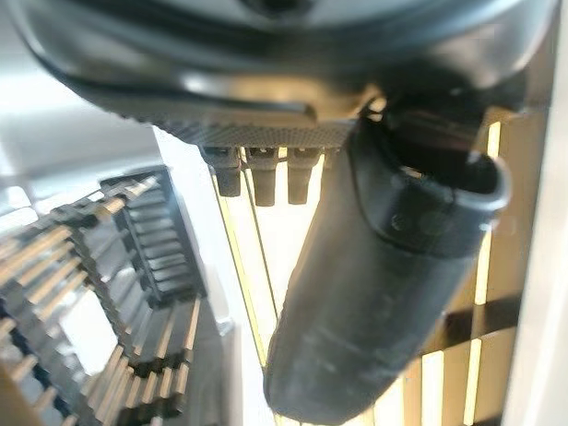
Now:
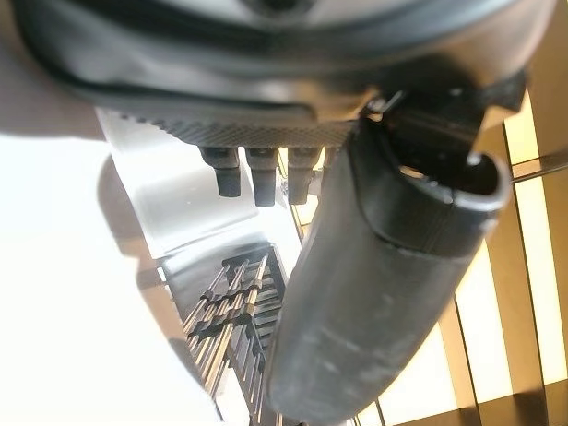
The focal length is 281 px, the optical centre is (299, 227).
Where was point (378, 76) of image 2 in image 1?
on the gripper
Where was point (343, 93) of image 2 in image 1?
on the gripper
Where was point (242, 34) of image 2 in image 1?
on the gripper
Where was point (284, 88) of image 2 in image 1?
moved
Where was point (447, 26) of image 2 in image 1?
on the gripper
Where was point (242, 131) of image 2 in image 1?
on the gripper
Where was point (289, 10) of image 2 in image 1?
on the gripper
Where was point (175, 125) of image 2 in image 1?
on the gripper
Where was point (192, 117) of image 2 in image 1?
on the gripper
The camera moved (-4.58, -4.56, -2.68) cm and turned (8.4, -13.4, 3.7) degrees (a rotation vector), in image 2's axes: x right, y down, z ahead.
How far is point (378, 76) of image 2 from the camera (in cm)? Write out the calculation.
Match in image 1: it moves with the camera, so can't triangulate
Depth by eye ≈ 4.9 cm
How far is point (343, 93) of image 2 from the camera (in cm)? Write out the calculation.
Match in image 1: it moves with the camera, so can't triangulate
Depth by eye ≈ 5.3 cm
